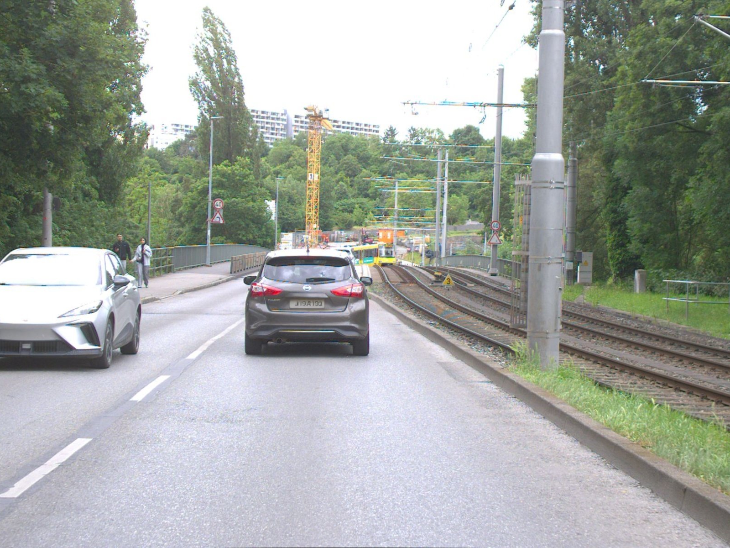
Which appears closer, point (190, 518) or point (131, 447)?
point (190, 518)

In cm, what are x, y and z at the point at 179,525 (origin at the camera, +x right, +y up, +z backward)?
(-101, -137, -854)

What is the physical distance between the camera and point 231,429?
13085 mm

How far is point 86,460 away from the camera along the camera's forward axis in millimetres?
11031

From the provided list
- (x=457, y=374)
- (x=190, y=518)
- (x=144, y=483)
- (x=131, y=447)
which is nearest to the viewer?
(x=190, y=518)

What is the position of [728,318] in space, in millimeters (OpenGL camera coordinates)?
(9252, -1115, -39911)

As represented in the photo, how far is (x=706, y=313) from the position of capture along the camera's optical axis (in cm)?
4100

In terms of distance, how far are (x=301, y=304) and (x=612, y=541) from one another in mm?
13161

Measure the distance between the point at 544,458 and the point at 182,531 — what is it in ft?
12.5

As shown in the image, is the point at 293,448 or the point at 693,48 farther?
the point at 693,48

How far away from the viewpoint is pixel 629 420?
12.1 m

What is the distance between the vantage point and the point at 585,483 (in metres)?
10.3

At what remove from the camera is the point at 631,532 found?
337 inches

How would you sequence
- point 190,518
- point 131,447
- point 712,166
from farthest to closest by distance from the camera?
point 712,166, point 131,447, point 190,518

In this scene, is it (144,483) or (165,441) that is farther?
(165,441)

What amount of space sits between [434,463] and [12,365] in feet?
31.5

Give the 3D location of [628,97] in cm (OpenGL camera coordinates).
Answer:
(1063, 709, -6336)

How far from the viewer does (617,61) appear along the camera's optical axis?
6369 cm

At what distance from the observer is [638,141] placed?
59.6 m

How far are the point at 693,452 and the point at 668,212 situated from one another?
49.0 m

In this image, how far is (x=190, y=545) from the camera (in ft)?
26.5

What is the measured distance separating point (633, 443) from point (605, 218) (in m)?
62.8

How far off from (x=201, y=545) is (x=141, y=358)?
41.7ft
